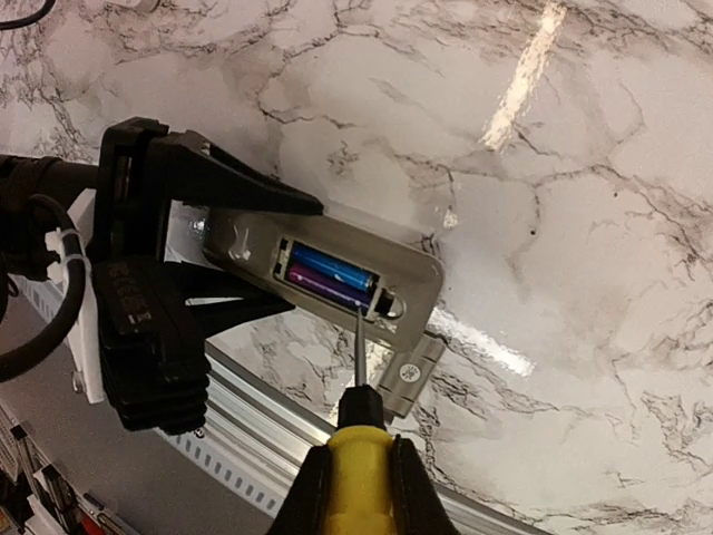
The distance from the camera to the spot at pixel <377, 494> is 7 centimeters.
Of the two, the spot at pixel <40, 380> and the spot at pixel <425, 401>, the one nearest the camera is the spot at pixel <425, 401>.
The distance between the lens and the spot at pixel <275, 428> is 25 centimeters.
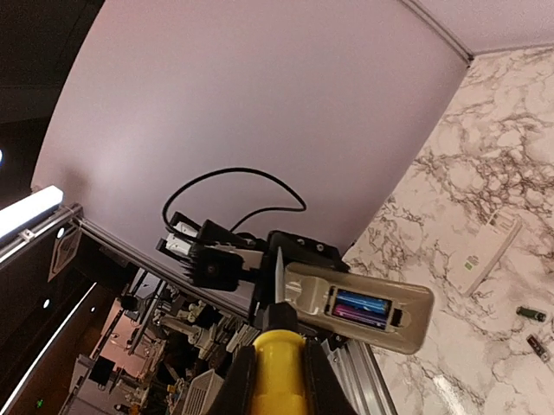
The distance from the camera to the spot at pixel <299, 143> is 75 centimeters.
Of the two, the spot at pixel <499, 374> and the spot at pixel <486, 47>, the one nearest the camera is the spot at pixel <499, 374>.
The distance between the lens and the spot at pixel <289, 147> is 75 centimeters.
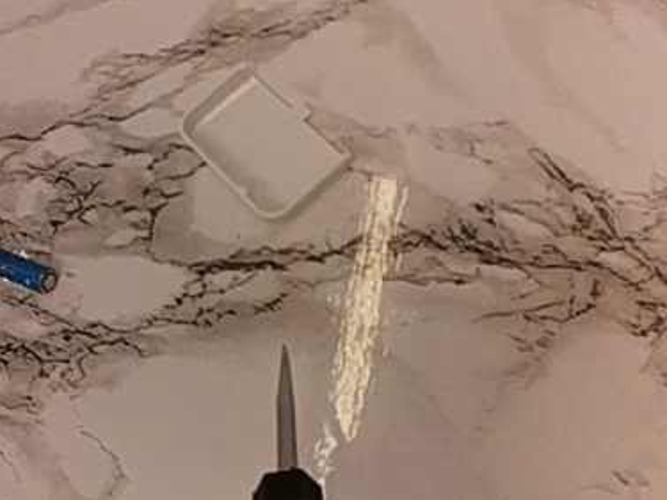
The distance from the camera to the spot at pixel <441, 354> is 19 centimeters.
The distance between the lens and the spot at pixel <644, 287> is 19 centimeters.
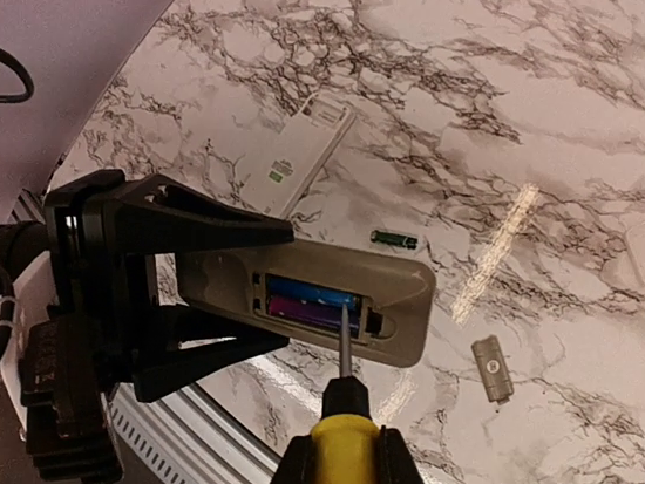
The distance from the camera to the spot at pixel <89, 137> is 53 centimeters.
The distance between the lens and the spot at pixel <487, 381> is 32 centimeters.
